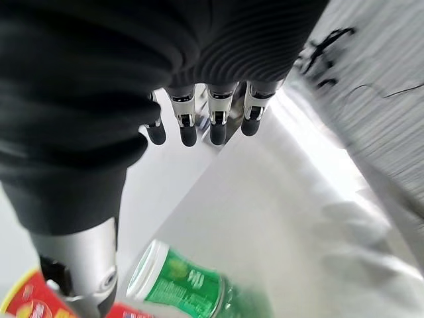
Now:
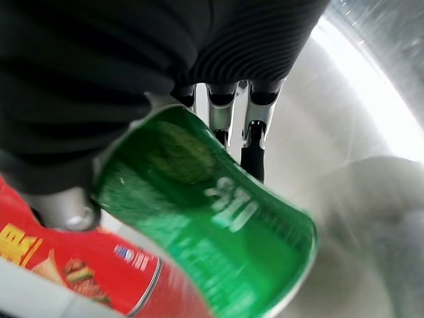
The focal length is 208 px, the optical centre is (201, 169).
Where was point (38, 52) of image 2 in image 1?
on the gripper
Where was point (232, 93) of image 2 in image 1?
on the gripper
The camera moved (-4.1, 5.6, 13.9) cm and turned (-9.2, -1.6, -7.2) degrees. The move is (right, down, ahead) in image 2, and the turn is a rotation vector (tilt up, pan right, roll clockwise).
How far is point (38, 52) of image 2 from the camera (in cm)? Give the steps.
Match in image 1: it moves with the camera, so can't triangulate
Depth by eye ≈ 4.2 cm
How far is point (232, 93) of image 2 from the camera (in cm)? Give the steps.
Match in image 1: it moves with the camera, so can't triangulate
Depth by eye ≈ 11.9 cm
